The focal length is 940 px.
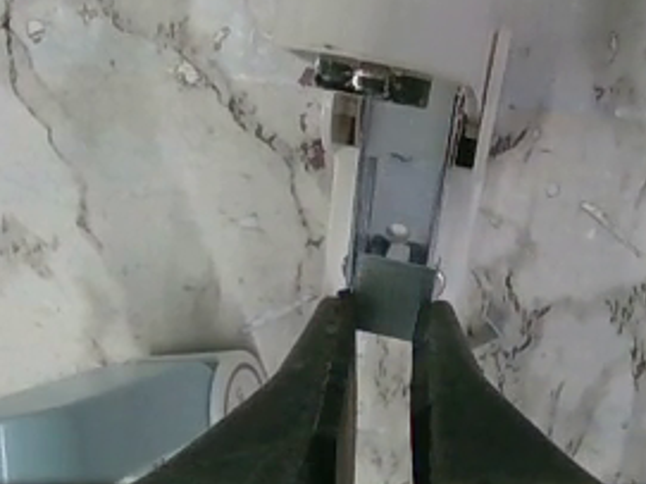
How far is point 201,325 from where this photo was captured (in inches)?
8.35

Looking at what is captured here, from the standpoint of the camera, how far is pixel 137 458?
6.63 inches

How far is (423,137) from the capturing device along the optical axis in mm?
139

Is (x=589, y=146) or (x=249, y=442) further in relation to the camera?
(x=589, y=146)

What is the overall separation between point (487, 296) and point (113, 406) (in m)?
0.07

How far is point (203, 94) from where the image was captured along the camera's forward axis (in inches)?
7.09

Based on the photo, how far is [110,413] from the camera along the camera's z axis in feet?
0.53

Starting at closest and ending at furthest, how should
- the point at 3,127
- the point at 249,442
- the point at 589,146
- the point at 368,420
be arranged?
1. the point at 249,442
2. the point at 589,146
3. the point at 3,127
4. the point at 368,420

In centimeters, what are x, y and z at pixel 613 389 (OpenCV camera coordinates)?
(6.2, 3.2, 19.5)

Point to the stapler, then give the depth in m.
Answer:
(387,156), 0.141 m

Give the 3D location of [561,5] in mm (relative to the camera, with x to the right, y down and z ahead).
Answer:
(40, -40, 154)

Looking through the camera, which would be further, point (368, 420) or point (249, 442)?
point (368, 420)

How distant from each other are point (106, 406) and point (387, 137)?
0.07 meters

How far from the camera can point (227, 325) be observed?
0.21 metres

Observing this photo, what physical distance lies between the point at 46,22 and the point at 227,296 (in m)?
0.07

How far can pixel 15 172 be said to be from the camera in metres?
0.20

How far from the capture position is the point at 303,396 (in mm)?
103
